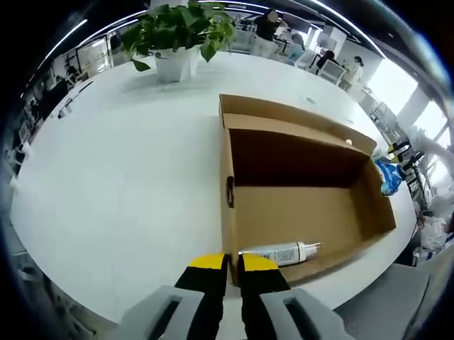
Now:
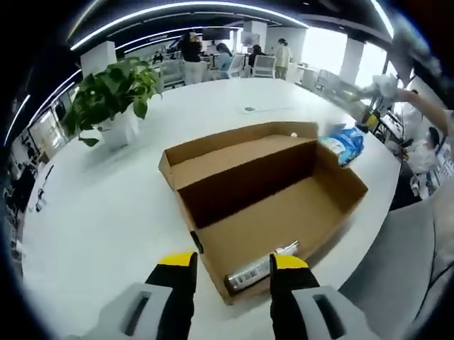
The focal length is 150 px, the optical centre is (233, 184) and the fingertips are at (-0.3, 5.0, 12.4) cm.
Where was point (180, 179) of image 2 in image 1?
[232, 122]
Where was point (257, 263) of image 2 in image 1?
[276, 249]
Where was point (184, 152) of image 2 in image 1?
[239, 105]
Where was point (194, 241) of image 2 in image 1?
[227, 189]
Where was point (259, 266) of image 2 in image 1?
[276, 253]
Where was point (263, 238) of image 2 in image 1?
[288, 224]
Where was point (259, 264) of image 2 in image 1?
[278, 251]
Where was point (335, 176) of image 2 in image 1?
[372, 199]
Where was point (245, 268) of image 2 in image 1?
[262, 247]
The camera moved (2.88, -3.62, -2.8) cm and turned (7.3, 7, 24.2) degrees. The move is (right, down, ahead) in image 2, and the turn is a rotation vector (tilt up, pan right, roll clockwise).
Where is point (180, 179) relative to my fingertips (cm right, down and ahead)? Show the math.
Same point in image 1: (232, 122)
Lens distortion: too large to triangulate
Estimated depth ≈ 21.6 cm
Right of the camera ≈ -8.1 cm
Down from the camera ≈ -0.8 cm
Offset = (right, down, depth) - fingertips = (-8.1, -0.8, 21.6) - (-0.3, 5.0, 12.4) = (-7.8, -5.8, 9.2) cm
Between the fingers? no
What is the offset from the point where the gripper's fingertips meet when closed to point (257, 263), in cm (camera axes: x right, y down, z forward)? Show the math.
Same point in image 1: (276, 249)
Lens distortion: too large to triangulate
Estimated depth ≈ 18.6 cm
Right of the camera ≈ 3.3 cm
Down from the camera ≈ 11.0 cm
Offset = (right, down, depth) - fingertips = (3.3, 11.0, 18.6) - (-0.3, 5.0, 12.4) = (3.6, 6.0, 6.2) cm
Between the fingers? no
